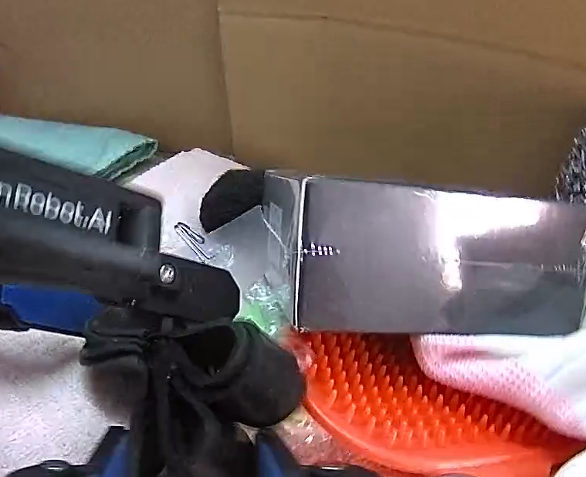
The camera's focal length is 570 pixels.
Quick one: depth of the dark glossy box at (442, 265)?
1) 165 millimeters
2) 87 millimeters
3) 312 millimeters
1
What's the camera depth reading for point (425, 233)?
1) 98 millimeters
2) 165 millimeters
2
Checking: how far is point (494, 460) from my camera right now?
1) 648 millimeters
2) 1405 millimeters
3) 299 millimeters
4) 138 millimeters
4
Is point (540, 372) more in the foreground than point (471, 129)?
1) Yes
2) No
1
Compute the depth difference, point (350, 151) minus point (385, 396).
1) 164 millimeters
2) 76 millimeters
1
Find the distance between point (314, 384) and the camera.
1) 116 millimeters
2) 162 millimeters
2
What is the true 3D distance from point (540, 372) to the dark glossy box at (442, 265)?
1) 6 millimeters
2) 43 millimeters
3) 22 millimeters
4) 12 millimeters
2
